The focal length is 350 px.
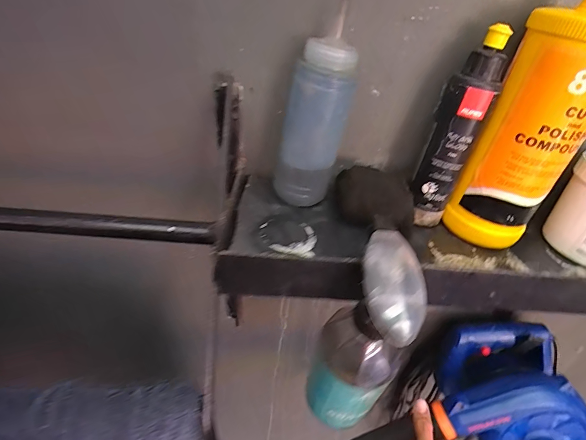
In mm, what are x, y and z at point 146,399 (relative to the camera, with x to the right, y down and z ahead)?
(-120, 147, 285)

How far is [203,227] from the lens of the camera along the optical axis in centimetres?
31.0

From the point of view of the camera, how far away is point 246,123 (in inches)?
14.77

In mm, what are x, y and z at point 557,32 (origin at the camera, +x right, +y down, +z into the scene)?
(201, -142, 261)

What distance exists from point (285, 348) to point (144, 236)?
385 mm

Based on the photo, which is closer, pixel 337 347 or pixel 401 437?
pixel 337 347

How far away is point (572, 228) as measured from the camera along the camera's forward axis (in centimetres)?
35.1

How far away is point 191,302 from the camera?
0.609 meters

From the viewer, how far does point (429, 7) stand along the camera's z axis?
30.6cm

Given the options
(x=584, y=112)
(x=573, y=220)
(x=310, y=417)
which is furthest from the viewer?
(x=310, y=417)

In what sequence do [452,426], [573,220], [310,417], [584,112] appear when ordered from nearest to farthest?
1. [584,112]
2. [573,220]
3. [452,426]
4. [310,417]

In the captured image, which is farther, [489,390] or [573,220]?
[489,390]

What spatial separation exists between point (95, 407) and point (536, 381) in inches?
20.24

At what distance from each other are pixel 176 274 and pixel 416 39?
46.2cm

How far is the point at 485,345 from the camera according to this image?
0.503 meters

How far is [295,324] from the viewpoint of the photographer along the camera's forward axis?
0.571 metres

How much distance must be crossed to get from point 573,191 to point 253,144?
0.345 meters

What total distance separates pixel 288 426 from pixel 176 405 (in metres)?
0.637

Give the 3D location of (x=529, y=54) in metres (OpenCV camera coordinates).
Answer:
(0.194, -0.136, 0.281)

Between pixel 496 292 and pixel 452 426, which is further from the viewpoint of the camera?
pixel 452 426

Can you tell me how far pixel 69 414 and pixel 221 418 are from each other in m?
0.564

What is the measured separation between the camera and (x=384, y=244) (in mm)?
245

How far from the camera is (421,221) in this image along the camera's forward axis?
1.203 feet
